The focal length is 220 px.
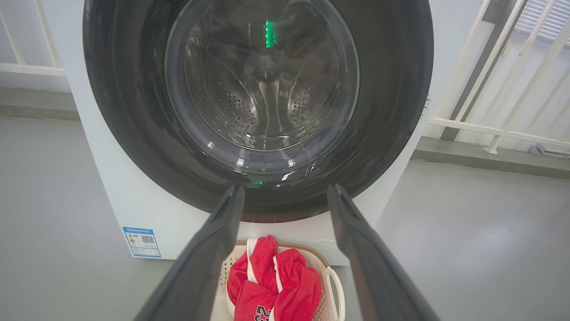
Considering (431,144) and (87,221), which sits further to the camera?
(431,144)

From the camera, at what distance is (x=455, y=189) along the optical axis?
3.586ft

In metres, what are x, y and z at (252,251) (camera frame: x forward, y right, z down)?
(0.478, -0.070, 0.214)

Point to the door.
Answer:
[263,84]

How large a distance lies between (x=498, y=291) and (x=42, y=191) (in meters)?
1.521

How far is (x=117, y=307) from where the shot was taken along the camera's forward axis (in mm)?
468

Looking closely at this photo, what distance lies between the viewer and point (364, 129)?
1.183 ft

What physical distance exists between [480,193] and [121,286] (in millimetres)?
1530

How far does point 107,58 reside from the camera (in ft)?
0.922

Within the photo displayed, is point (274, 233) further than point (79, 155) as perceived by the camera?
No

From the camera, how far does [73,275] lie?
20.16 inches

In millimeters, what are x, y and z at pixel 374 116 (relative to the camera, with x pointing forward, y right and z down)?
(348, 144, -60)

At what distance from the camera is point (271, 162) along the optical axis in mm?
443

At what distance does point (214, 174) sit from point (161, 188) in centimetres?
13.1

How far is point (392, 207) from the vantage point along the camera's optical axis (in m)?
0.910

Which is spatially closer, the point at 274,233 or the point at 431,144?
the point at 274,233

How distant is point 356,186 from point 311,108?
0.547ft

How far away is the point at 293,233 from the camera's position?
1.699 feet
